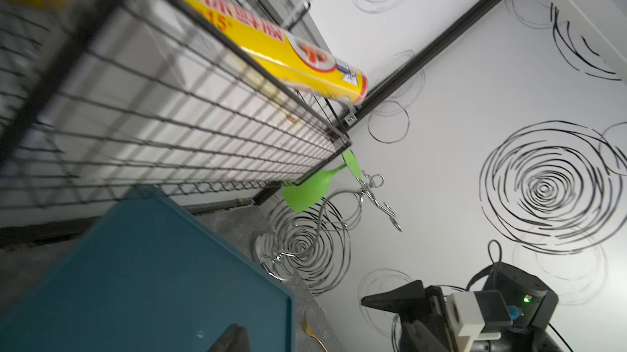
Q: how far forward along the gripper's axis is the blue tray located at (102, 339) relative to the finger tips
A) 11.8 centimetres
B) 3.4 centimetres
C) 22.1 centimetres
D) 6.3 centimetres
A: B) 3.4 centimetres
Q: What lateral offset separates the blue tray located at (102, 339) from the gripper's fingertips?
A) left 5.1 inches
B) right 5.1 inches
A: A) left 5.1 inches
